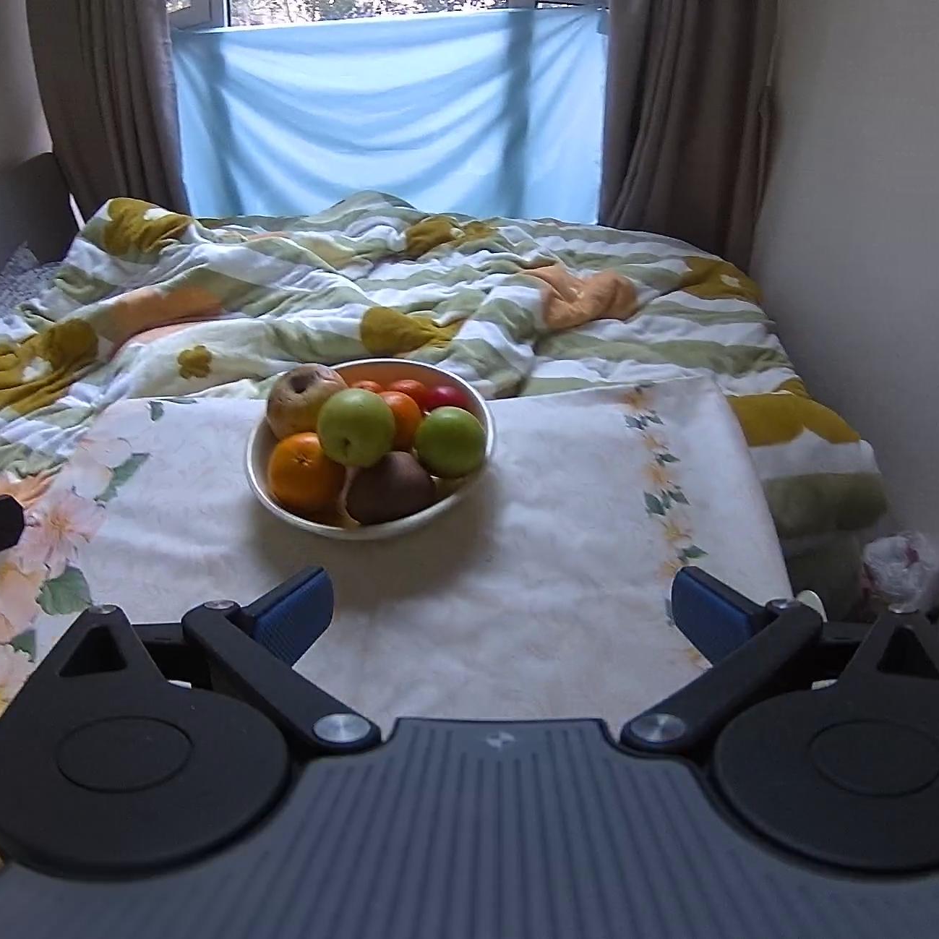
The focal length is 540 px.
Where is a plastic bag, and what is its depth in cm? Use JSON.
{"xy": [902, 566], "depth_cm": 64.5}
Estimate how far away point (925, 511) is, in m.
0.66
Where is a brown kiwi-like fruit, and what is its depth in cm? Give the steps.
Location: (388, 491)
Endpoints: (348, 514), (425, 469)
Size in pixels = √((425 - 348)² + (514 - 469)²) = 89 px
True size ≈ 6.2 cm
Distance from the camera = focal length · true size / size in pixels = 540 · 6.2 / 89 = 37.6 cm
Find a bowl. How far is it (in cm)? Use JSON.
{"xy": [380, 370], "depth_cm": 47.9}
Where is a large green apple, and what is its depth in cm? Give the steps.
Location: (356, 422)
Endpoints: (316, 427), (395, 427)
Size in pixels = 395 - 316 = 79 px
True size ≈ 5.4 cm
Distance from the camera = focal length · true size / size in pixels = 540 · 5.4 / 79 = 36.9 cm
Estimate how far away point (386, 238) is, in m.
1.15
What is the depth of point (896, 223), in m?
0.69
